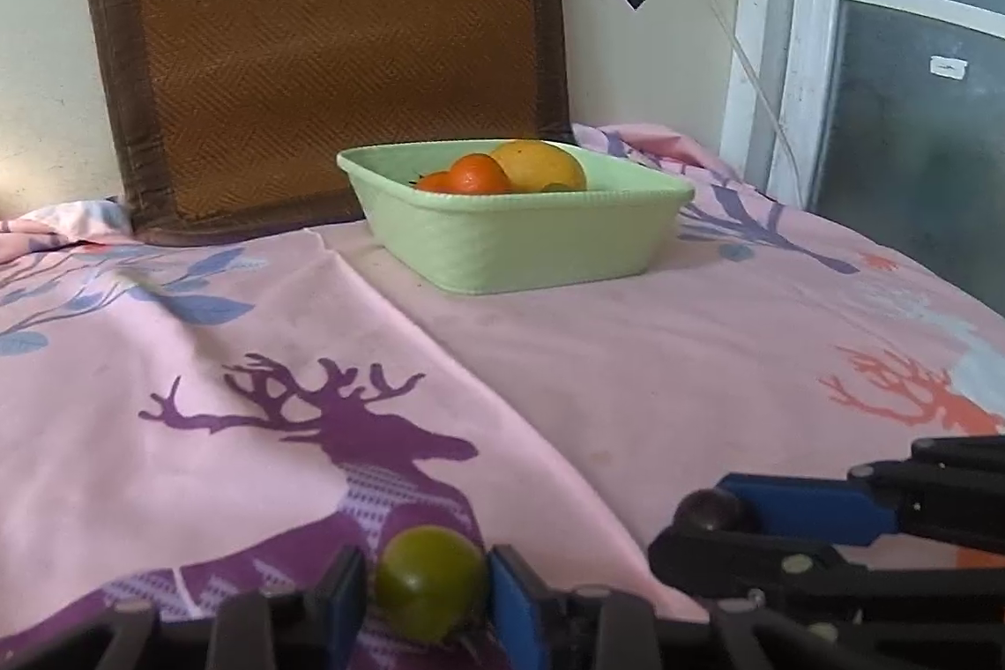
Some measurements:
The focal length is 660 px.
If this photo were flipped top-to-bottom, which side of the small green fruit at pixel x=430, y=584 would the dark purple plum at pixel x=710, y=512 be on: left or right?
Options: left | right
right

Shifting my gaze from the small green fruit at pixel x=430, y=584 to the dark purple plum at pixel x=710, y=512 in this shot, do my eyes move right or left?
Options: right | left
right

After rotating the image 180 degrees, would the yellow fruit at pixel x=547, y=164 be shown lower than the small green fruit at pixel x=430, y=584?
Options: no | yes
yes

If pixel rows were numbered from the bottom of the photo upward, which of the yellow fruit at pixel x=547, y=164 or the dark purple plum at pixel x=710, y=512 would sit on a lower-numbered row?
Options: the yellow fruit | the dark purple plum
the dark purple plum

